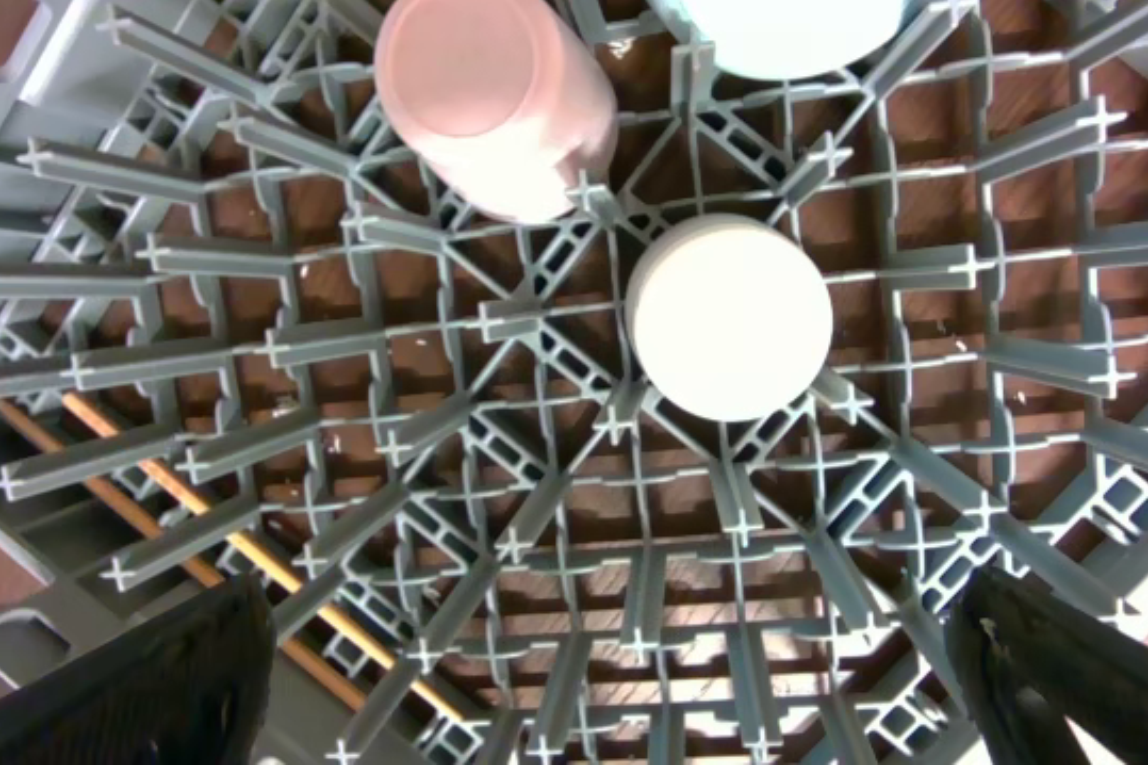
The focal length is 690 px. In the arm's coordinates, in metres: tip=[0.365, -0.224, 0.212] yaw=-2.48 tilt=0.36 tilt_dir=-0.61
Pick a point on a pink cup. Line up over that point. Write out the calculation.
Pink cup: at (490, 82)
Where the gripper would land: (656, 418)
Offset right in the image ≈ -0.043 m
Offset up in the image ≈ 0.109 m
Image right, in the arm's axes = (cos(yaw), sin(yaw)) = (cos(-2.48), sin(-2.48)) = (-0.789, -0.614)
Image up, in the arm's axes = (-sin(yaw), cos(yaw)) = (0.614, -0.789)
Move = offset right × image right + offset up × image up = -0.043 × (-0.789, -0.614) + 0.109 × (0.614, -0.789) = (0.101, -0.060) m
New position = tip + move = (0.365, -0.224) + (0.101, -0.060) = (0.466, -0.284) m
Distance to move = √(0.101² + (-0.060)²) = 0.117 m
Lined up before moving (within 0.02 m)? 0.117 ≥ 0.02, so no
